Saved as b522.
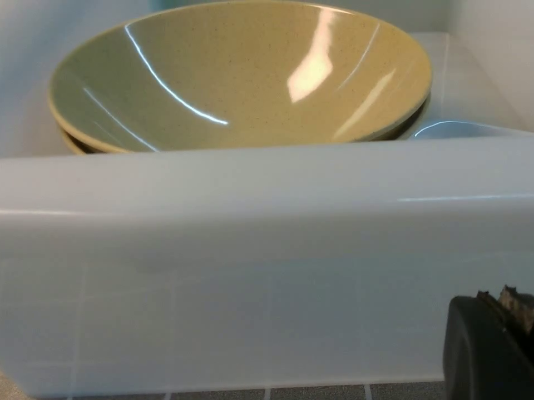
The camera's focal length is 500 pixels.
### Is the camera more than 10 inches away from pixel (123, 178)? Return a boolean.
False

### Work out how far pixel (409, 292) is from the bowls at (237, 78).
Approximately 10.4 inches.

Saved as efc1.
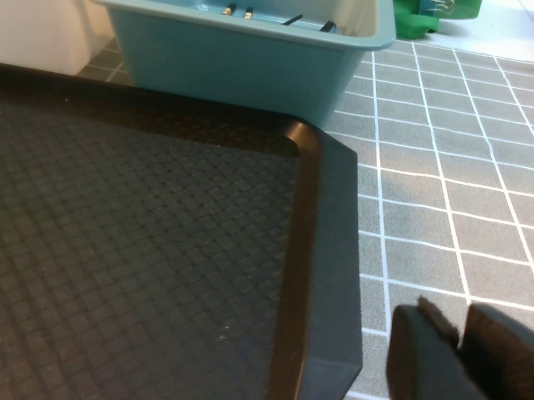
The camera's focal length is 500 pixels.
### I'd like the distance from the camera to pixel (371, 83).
Approximately 20.8 inches.

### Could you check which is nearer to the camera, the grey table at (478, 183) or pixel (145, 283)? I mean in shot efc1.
Pixel (145, 283).

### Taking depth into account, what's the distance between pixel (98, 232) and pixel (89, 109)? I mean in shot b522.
Approximately 7.7 inches.

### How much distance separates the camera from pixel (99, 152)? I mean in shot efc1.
Approximately 14.6 inches.

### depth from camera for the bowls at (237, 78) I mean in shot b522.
Approximately 15.4 inches.

